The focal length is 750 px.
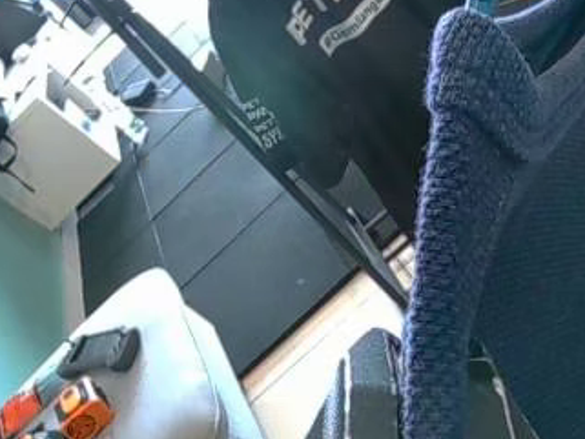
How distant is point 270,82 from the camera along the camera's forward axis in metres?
0.942

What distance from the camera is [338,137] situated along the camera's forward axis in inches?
37.98

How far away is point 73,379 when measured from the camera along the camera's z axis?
1322mm

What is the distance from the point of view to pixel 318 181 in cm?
98.3

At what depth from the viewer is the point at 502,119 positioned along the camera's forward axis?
3.13 inches

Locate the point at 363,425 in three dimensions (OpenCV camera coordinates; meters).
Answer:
(0.007, 0.022, 0.077)

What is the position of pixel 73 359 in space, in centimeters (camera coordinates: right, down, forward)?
(-38.3, 24.8, 132.8)

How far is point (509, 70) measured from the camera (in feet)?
0.263

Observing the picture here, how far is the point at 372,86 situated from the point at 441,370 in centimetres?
88.6

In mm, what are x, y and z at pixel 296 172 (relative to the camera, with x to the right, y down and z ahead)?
(6, -64, 1004)

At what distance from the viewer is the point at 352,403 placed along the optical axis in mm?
80

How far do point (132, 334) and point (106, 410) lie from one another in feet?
0.463

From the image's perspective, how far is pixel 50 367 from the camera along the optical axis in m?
1.396

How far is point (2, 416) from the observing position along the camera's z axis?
1.378 metres
